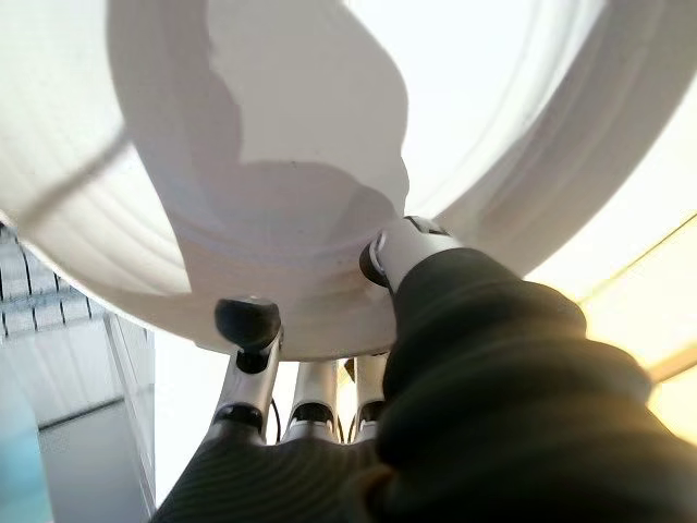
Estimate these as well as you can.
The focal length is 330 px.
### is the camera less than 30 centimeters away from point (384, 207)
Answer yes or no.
Yes

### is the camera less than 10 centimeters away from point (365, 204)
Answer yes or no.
No

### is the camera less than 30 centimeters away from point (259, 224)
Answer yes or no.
Yes

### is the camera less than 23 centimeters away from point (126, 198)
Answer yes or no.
Yes

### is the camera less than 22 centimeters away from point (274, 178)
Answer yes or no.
Yes

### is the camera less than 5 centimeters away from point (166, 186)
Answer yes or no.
No

